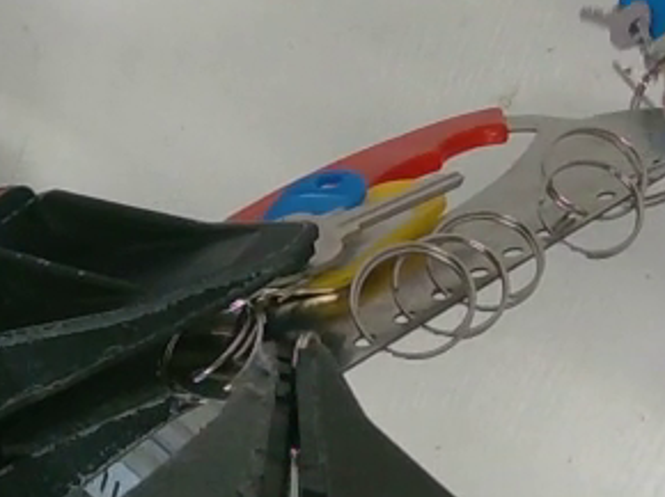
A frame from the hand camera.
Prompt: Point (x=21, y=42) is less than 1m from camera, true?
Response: Yes.

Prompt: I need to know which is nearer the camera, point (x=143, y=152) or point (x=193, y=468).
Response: It looks like point (x=193, y=468) is nearer.

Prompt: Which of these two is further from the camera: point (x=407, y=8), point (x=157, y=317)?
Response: Looks like point (x=407, y=8).

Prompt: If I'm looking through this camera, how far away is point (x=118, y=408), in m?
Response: Around 0.181m.

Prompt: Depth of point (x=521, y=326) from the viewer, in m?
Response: Estimated at 0.402m.

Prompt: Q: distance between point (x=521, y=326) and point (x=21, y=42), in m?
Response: My estimate is 0.381m.

